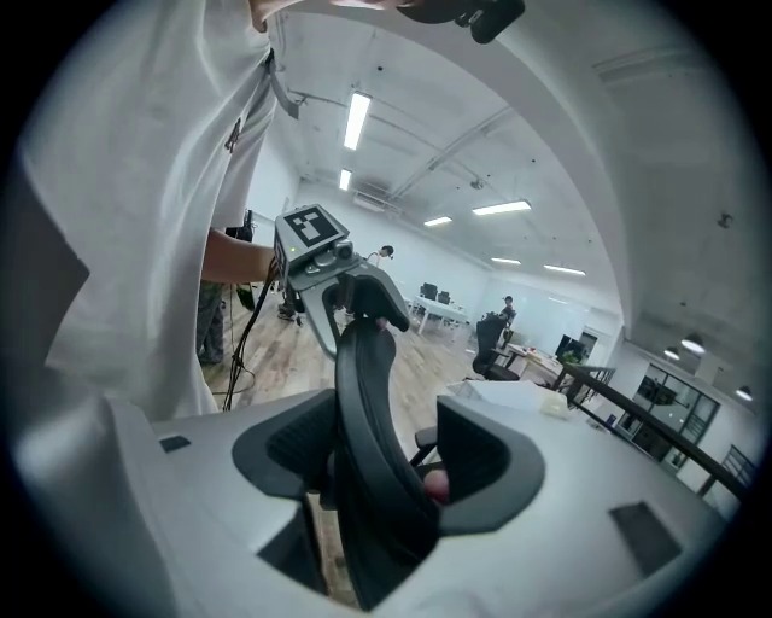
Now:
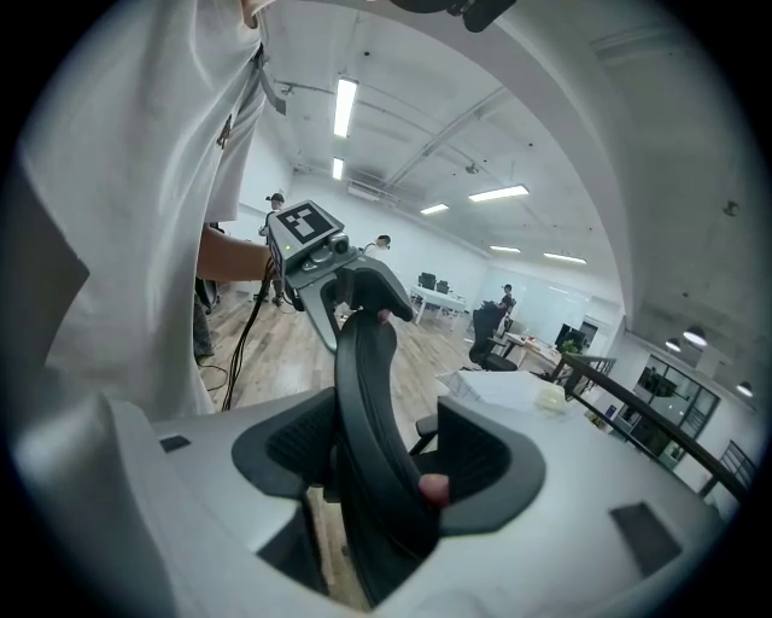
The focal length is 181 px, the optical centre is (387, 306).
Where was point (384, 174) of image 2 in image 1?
[389, 186]
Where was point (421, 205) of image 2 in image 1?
[425, 217]
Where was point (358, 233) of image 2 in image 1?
[362, 243]
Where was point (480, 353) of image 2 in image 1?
[484, 363]
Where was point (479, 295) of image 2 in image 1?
[480, 306]
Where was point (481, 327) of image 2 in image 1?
[485, 338]
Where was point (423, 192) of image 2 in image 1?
[428, 205]
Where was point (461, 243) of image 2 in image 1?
[463, 254]
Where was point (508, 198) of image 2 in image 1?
[510, 212]
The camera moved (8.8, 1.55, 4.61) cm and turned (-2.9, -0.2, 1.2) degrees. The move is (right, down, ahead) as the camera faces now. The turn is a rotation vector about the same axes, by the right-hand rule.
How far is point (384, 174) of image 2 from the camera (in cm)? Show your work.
In image 1: (389, 186)
Lens distortion: too large to triangulate
Depth ~ 417.2 cm
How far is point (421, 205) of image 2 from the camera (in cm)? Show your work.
In image 1: (425, 217)
Lens distortion: too large to triangulate
Depth ~ 517.7 cm
